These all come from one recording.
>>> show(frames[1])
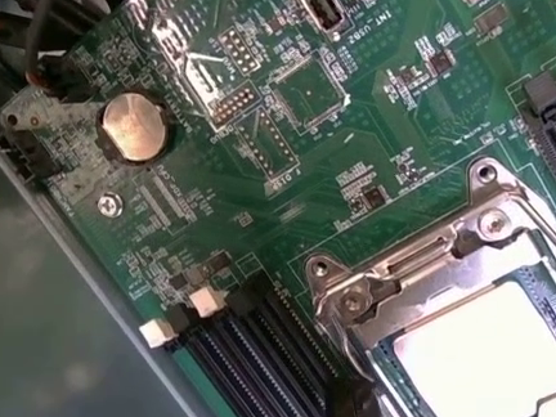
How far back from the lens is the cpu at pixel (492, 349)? 14.2 cm
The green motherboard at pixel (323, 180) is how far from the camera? 15.0 cm
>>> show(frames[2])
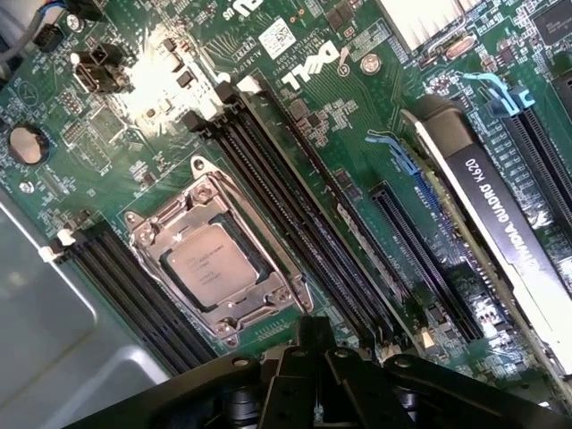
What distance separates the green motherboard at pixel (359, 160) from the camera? 16.2 cm
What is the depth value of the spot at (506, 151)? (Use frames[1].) 13.7 cm
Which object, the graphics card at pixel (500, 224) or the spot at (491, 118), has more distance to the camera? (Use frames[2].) the spot at (491, 118)
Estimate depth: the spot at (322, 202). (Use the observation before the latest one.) 15.2 cm
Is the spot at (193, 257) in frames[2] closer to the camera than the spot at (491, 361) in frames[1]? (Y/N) N
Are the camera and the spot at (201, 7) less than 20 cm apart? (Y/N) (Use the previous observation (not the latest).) Y
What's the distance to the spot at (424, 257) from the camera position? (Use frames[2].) 16.2 cm
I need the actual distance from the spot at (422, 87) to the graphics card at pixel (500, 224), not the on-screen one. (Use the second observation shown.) 7.9 cm
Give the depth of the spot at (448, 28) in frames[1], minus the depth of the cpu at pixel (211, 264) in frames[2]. -5.6 cm
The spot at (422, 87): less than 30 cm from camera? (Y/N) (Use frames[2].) Y
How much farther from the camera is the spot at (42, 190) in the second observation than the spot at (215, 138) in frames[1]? 5.4 cm
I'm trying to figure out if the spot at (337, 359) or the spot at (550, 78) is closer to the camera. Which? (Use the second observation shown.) the spot at (337, 359)
